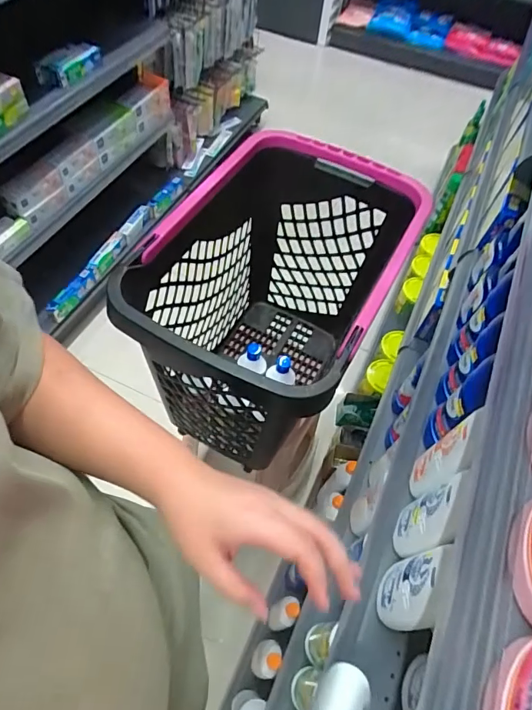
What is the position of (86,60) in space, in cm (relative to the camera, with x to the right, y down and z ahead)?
(-51.2, -82.8, 127.4)

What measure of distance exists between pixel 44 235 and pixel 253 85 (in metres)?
1.639

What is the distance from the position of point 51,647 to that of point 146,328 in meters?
0.443

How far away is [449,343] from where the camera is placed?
30.06 inches

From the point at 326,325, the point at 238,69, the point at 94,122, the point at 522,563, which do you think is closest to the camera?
the point at 522,563

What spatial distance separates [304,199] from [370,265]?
0.676ft

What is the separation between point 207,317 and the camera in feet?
3.209

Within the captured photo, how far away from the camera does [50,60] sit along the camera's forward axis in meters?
1.221

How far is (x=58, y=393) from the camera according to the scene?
1.123 ft

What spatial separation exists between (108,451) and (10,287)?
6.56 inches

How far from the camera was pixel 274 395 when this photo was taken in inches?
22.72

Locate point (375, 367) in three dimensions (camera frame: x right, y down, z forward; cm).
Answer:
(36.7, 4.6, 149.7)

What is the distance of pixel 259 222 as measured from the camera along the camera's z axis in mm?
1063

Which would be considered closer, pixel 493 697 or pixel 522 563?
pixel 493 697

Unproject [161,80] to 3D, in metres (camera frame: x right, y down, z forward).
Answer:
(-0.380, -0.979, 1.629)

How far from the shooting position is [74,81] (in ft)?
4.226

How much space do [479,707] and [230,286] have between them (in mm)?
894

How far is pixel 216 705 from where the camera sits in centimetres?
101.7

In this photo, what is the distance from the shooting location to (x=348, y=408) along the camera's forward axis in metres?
1.391

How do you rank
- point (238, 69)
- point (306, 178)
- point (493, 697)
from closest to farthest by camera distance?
point (493, 697)
point (306, 178)
point (238, 69)

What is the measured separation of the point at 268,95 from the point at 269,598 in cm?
252.0

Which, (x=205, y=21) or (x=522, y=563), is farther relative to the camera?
(x=205, y=21)

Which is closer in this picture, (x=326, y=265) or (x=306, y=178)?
(x=306, y=178)
